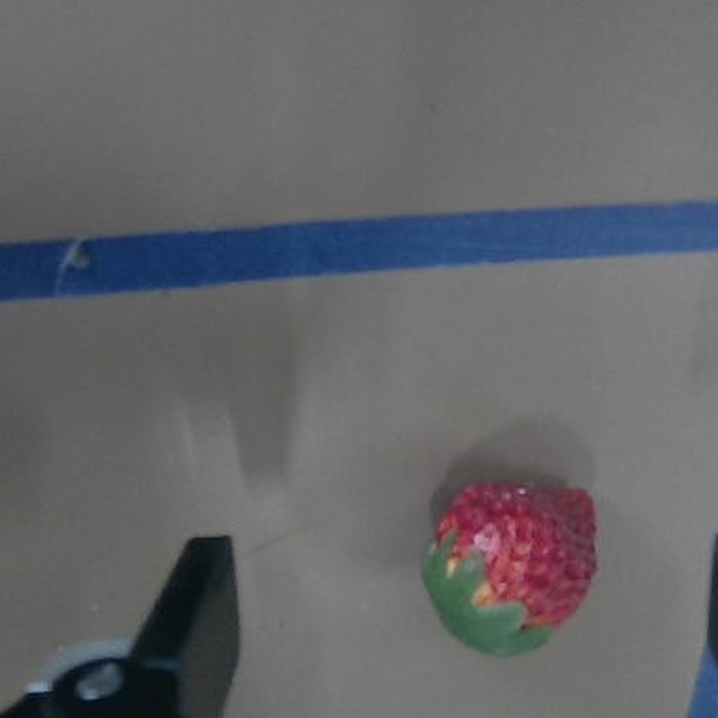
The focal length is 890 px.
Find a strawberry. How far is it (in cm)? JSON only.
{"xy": [510, 565], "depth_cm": 16.0}
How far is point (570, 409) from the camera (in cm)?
17.7
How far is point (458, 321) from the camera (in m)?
0.162
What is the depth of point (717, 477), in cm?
19.4
